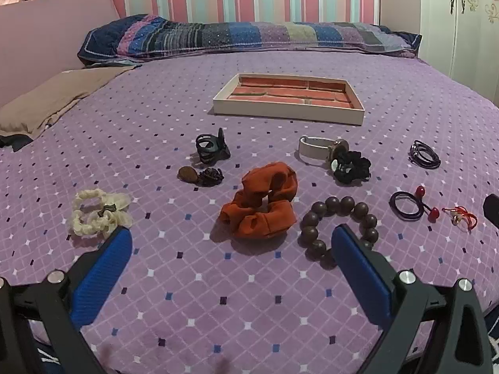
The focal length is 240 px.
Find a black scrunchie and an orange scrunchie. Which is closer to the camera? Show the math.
Black scrunchie: pixel (353, 167), depth ~ 33.0 cm
Orange scrunchie: pixel (274, 181), depth ~ 25.6 cm
Depths: 25.6 < 33.0
Closer: orange scrunchie
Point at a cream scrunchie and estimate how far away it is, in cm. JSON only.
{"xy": [105, 224], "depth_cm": 25.5}
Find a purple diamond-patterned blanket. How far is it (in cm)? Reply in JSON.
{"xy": [206, 311], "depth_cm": 19.6}
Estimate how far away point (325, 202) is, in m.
0.28
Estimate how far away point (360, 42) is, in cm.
121.9
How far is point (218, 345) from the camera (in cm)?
17.0
